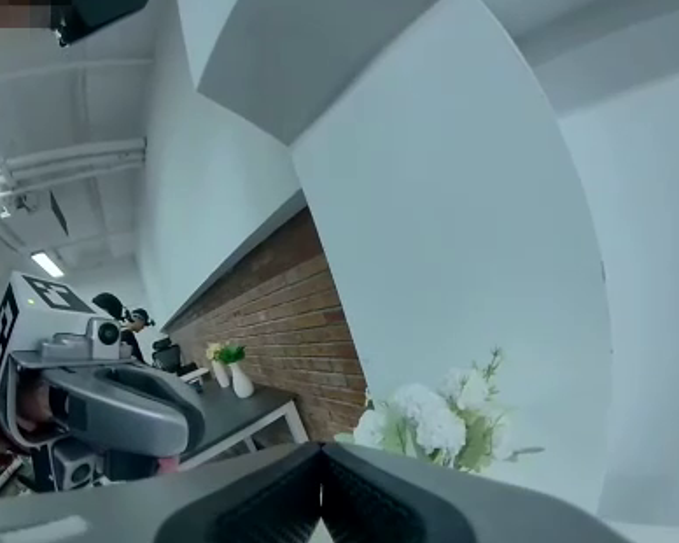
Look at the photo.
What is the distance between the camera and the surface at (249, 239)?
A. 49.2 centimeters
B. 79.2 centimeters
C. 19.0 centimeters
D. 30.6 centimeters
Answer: B
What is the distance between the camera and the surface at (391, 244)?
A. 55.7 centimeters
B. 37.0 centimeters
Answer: B
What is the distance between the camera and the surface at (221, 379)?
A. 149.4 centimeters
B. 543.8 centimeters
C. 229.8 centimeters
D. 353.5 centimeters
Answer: A
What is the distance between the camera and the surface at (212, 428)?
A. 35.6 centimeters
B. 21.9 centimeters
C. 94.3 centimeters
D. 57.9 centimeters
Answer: C
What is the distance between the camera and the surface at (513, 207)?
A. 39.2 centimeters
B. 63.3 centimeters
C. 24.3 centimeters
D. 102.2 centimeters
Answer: C
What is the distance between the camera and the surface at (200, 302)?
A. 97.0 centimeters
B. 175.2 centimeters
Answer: B
